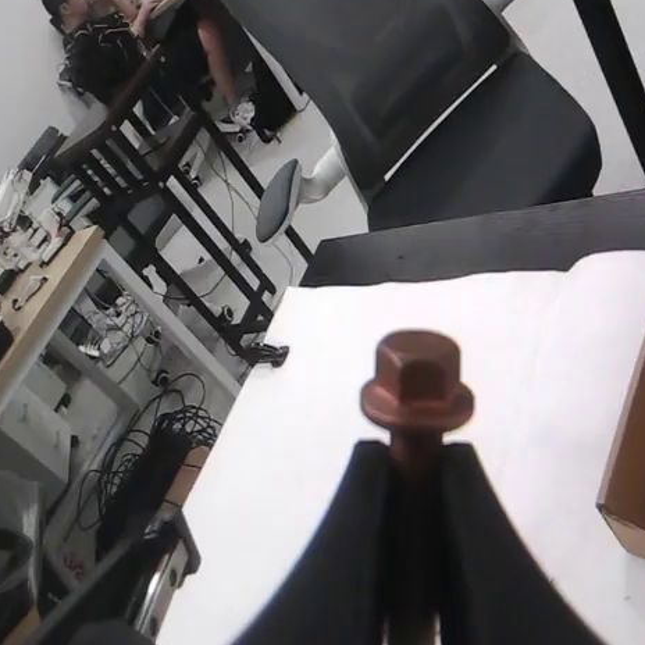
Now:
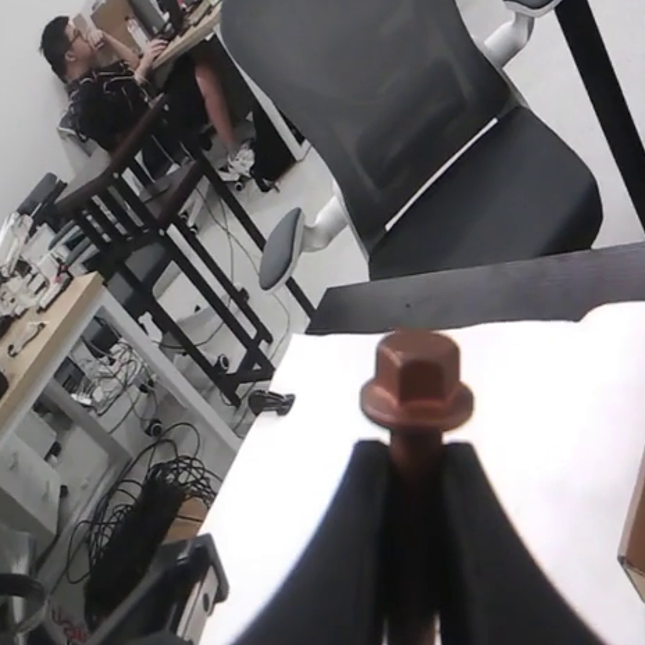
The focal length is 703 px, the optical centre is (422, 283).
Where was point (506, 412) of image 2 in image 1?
[495, 362]
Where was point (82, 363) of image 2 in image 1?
[89, 315]
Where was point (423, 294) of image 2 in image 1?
[415, 245]
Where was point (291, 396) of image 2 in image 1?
[285, 348]
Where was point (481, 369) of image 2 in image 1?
[471, 320]
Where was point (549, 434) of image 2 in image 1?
[536, 384]
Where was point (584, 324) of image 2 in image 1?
[572, 274]
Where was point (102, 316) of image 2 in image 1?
[104, 269]
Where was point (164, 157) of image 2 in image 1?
[163, 109]
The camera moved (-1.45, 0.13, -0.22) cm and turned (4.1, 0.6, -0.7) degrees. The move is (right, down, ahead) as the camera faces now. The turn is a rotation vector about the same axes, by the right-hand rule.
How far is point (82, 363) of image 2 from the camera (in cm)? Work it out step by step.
In image 1: (89, 315)
Lens distortion: small
With the camera's turn undone = (89, 315) rotated by (-4.1, -0.6, 0.7) degrees = (77, 362)
Parallax in x = 77 - 82 = -5 px, too small to triangulate
Depth ~ 149.3 cm
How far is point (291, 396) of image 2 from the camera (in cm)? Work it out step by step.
In image 1: (285, 348)
Lens distortion: small
With the camera's turn undone = (285, 348) rotated by (-4.1, -0.6, 0.7) degrees = (275, 398)
Parallax in x = 275 - 291 = -16 px
Pixels from centre = 275 - 422 = -147 px
Depth = (focal length * move right - pixels from centre * move ahead) / parallax = (703 * (-1.45) - (-147) * (-0.22)) / (-16) = (-1019.35 - 32.34) / (-16) = -1051.69 / (-16) = 65.7 cm
